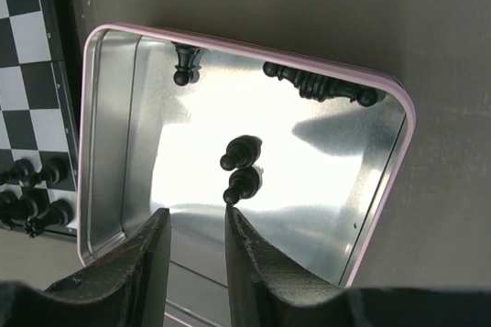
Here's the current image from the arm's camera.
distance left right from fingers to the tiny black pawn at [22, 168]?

Left: 157 mm

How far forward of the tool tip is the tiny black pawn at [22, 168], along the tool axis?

~120 mm

